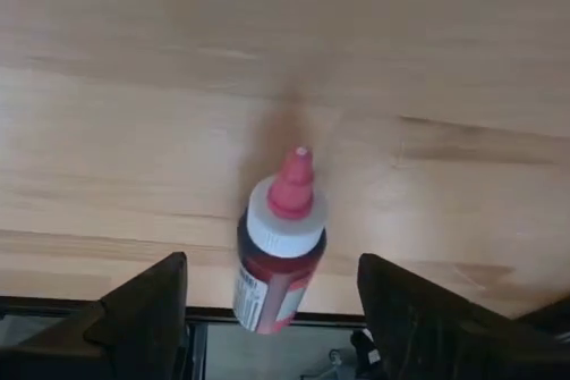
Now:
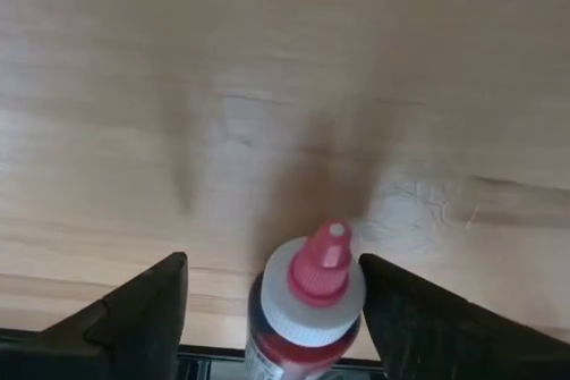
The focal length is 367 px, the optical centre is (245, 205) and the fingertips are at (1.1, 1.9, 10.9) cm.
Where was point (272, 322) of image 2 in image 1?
[258, 241]
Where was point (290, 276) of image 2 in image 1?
[269, 198]
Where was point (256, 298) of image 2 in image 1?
[243, 227]
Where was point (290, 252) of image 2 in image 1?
[268, 182]
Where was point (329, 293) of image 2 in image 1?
[300, 205]
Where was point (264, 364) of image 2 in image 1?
[251, 287]
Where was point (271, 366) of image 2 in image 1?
[256, 286]
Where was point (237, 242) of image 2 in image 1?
[223, 185]
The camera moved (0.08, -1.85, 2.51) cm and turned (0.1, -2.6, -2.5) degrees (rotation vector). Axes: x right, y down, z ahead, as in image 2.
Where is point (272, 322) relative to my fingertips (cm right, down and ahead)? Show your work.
Same point in image 1: (258, 241)
Lens distortion: small
Without the rotation = (258, 241) rotated by (-0.1, 2.6, 2.5) degrees = (273, 243)
Disparity in y = 243 - 322 = -79 px
Pixels from centre = 243 - 205 = 38 px
Depth = (focal length * move down - pixels from centre * move ahead) / disparity = (367 * (-1.85) - 38 * 2.51) / (-79) = (-678.95 - 95.38) / (-79) = -774.33 / (-79) = 9.8 cm
Right of the camera = (x - centre x) * depth / focal length = (272 - 245) * 9.8 / 367 = 0.7 cm
Down from the camera = (y - centre y) * depth / focal length = (322 - 205) * 9.8 / 367 = 3.1 cm
From the fingertips = (right, down, depth) - fingertips = (0.7, 3.1, 9.8) - (1.1, 1.9, 10.9) = (-0.4, 1.2, -1.1) cm
If I closed now, would that point be between the fingertips? yes
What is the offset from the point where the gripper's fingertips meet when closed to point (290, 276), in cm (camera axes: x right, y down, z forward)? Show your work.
Same point in image 1: (269, 198)
Lens distortion: small
Without the rotation = (269, 198) rotated by (-0.1, 2.6, 2.5) degrees = (286, 200)
Disparity in y = 200 - 276 = -76 px
Pixels from centre = 200 - 205 = -5 px
Depth = (focal length * move down - pixels from centre * move ahead) / disparity = (367 * (-1.85) - (-5) * 2.51) / (-76) = (-678.95 - (-12.55)) / (-76) = -666.4 / (-76) = 8.8 cm
Right of the camera = (x - centre x) * depth / focal length = (290 - 245) * 8.8 / 367 = 1.1 cm
Down from the camera = (y - centre y) * depth / focal length = (276 - 205) * 8.8 / 367 = 1.7 cm
From the fingertips = (right, down, depth) - fingertips = (1.1, 1.7, 8.8) - (1.1, 1.9, 10.9) = (0.0, -0.2, -2.1) cm
If I closed now, would that point be between the fingertips? yes
